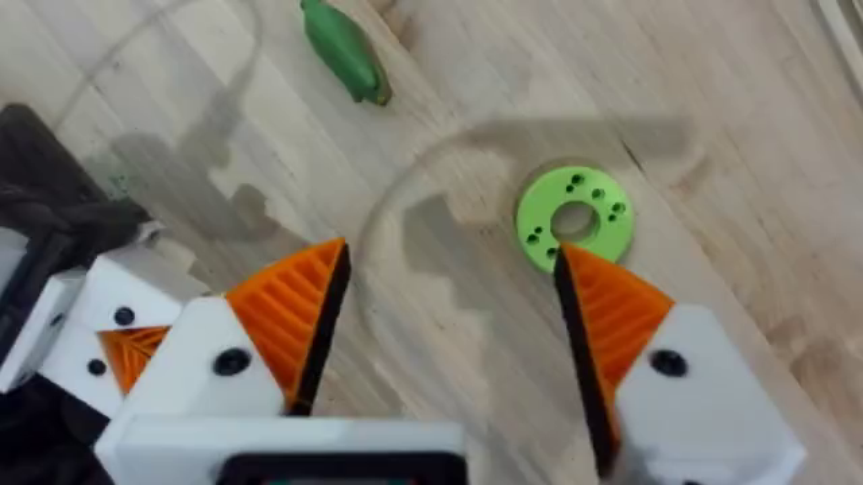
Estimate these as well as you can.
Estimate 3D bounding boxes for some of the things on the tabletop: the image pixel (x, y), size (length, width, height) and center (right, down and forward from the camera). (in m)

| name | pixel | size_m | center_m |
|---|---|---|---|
| green plastic ring | [611, 235] | [0.087, 0.076, 0.020] | [0.110, -0.021, 0.387] |

